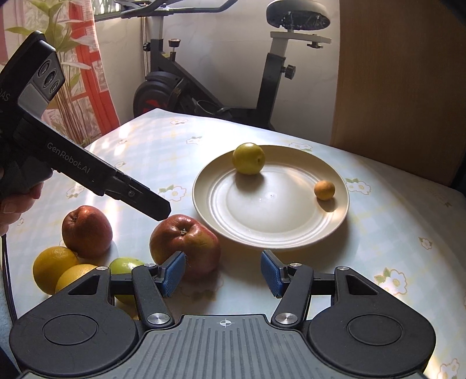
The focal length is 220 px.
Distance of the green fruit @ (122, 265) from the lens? The depth is 174 millimeters.
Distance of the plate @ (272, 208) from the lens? The depth is 265 millimeters.
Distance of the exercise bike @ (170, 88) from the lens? The depth is 893 millimeters.
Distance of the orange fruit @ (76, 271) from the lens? The depth is 161 millimeters.
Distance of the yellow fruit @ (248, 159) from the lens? The depth is 293 millimeters.
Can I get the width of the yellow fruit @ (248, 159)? 46 millimeters
